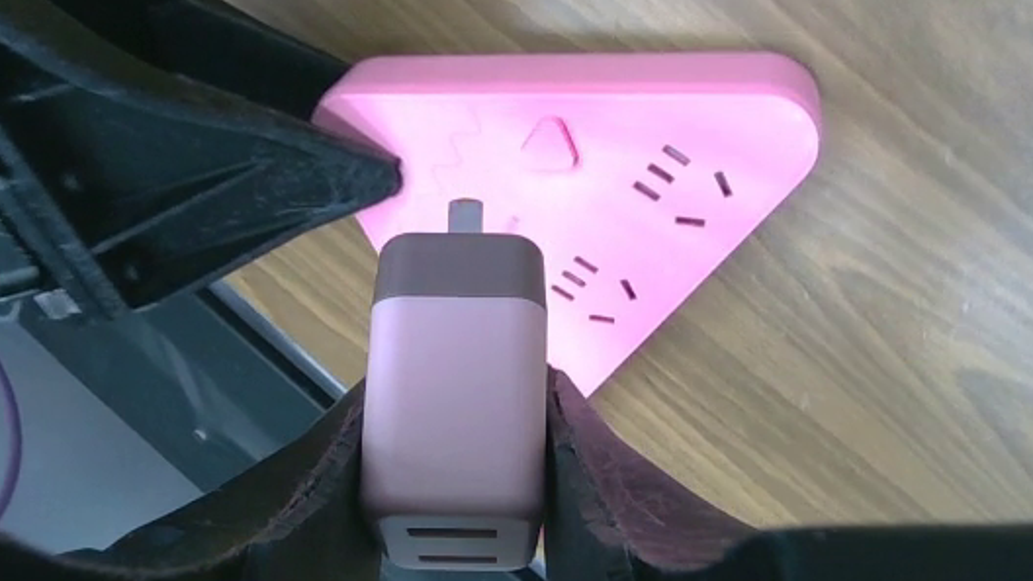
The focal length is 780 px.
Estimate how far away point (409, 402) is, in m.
0.109
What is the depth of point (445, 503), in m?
0.103
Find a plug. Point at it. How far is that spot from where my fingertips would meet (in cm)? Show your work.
Where the fingertips would meet: pixel (465, 387), depth ~ 14.9 cm
Plug: pixel (452, 488), depth ~ 10.4 cm
Ahead = object depth - fingertip depth = 10.4 - 14.9 = -4.5 cm
Right of the fingertips ~ 0.0 cm
Down from the fingertips ~ 0.8 cm
Straight-line distance = sqrt(ahead**2 + right**2 + down**2) = sqrt((-4.5)**2 + 0.0**2 + 0.8**2) = 4.6 cm
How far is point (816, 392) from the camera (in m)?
0.241
